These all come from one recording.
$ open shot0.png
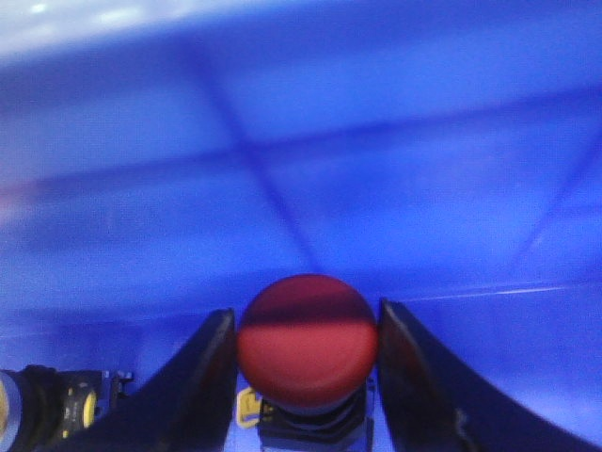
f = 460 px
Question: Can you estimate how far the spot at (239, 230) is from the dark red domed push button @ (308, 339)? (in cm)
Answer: 2.8cm

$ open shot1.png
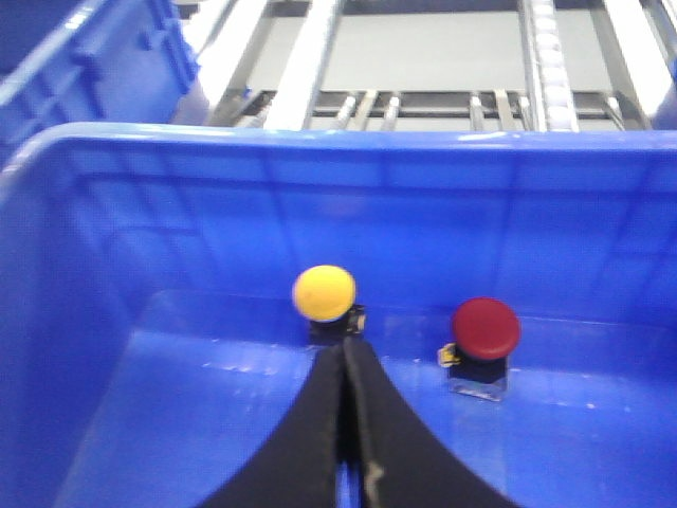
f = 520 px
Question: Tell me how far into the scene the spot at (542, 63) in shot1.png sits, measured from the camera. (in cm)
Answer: 56.3cm

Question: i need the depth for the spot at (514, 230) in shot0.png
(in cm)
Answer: 10.2cm

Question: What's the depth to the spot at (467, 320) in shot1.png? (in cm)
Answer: 28.8cm

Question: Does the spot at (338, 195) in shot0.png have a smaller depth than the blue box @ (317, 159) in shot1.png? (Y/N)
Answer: Y

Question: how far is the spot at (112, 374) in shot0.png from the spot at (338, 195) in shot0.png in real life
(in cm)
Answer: 14.6cm

